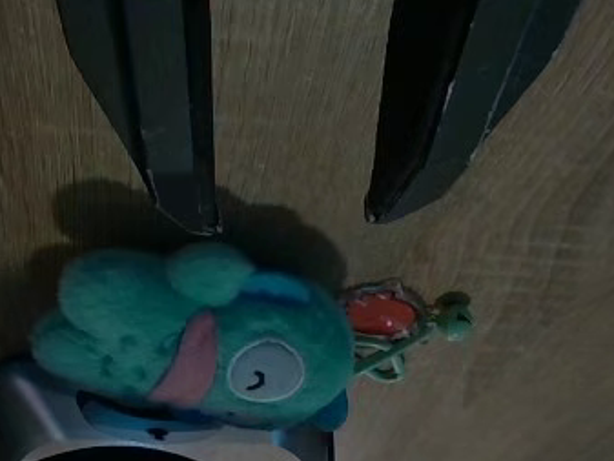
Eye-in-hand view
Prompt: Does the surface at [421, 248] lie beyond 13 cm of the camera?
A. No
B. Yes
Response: B.

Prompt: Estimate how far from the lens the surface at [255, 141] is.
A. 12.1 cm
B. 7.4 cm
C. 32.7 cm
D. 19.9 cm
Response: D.

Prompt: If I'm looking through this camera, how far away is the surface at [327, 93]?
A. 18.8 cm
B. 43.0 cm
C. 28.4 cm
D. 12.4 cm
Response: A.

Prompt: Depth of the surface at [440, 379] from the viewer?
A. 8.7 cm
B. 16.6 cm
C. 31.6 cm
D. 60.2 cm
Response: C.

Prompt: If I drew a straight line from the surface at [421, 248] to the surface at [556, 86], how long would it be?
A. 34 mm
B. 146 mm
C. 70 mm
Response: C.

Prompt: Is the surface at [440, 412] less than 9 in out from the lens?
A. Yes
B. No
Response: B.

